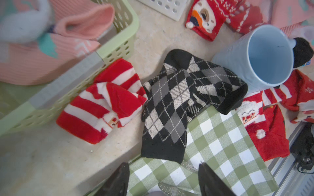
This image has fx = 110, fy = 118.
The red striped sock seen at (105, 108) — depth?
17.6 cm

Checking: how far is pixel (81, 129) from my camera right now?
16.3 cm

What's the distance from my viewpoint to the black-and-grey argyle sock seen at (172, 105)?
17.2 cm

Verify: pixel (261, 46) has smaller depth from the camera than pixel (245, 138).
yep

